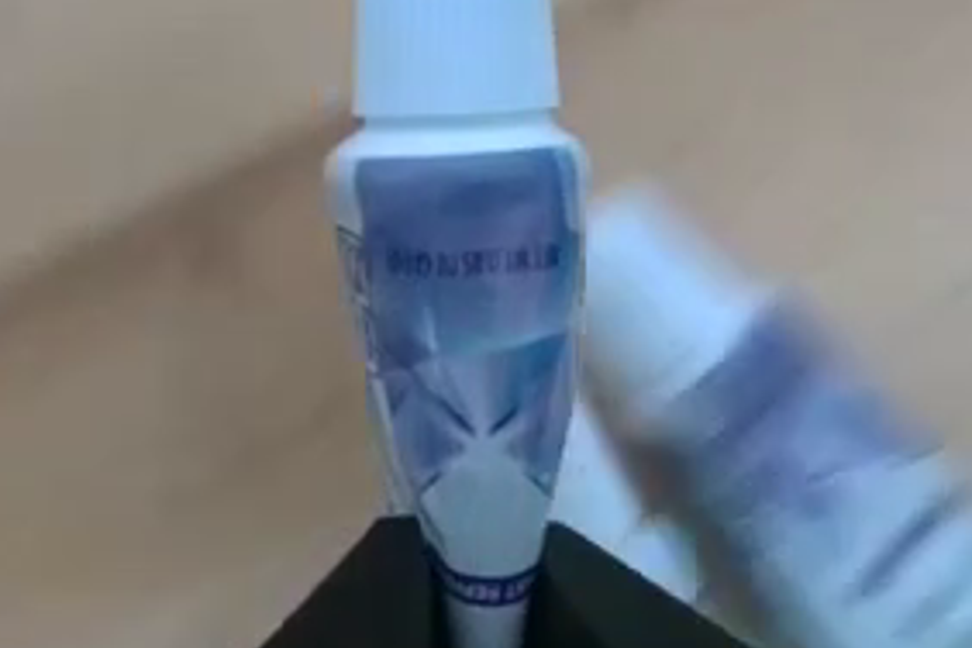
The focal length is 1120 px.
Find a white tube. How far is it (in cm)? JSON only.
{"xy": [928, 622], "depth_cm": 13.5}
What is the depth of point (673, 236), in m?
0.131
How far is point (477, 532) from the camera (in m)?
0.092
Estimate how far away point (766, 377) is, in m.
0.126
